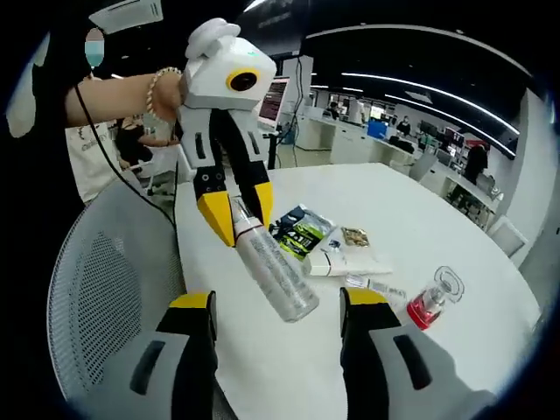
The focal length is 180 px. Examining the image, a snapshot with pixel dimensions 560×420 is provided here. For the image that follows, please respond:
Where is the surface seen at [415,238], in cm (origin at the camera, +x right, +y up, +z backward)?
(39.7, -8.0, -42.4)

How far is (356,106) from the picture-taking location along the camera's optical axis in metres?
4.156

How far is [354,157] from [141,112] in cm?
290.1

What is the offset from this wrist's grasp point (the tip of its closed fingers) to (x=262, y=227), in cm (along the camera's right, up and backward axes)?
(-2.5, 4.1, -2.9)

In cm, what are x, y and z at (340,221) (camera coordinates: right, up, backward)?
(16.3, -2.9, -46.1)

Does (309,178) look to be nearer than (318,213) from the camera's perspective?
No

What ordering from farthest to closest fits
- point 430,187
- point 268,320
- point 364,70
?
point 364,70 → point 430,187 → point 268,320

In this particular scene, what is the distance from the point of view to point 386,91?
4230mm

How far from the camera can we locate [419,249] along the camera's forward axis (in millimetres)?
383

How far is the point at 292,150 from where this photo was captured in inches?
142.75

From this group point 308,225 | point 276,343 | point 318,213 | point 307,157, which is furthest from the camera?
point 307,157

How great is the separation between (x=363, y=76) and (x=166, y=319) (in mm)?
6293

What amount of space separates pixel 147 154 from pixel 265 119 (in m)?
1.161

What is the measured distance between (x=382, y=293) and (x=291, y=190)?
1.348 feet

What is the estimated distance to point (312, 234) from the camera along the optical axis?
0.401m

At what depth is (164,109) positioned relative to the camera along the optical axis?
6.34 inches

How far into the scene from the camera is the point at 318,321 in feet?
0.772

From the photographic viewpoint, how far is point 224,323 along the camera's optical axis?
0.219 m

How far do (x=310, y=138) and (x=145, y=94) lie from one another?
3805 mm

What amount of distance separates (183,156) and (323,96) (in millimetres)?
6219

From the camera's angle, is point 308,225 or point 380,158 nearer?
point 308,225

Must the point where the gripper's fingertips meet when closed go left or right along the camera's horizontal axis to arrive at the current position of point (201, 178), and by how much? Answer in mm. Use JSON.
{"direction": "left", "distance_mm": 73}

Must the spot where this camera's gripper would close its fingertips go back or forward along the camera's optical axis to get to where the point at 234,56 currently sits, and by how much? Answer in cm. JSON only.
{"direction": "back", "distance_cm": 2.9}

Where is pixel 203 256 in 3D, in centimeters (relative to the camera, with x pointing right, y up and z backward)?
(-13.9, -8.6, -31.9)

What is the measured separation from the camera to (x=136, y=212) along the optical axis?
255mm

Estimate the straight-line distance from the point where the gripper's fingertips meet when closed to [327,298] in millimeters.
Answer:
182

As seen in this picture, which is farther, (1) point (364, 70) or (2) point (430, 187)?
(1) point (364, 70)
